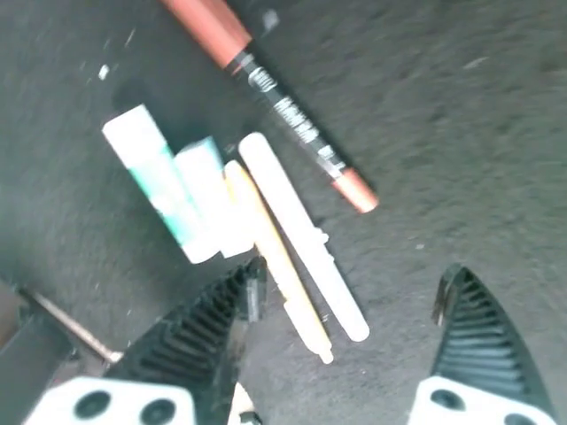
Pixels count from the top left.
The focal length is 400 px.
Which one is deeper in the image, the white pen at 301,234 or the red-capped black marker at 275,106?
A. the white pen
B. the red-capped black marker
A

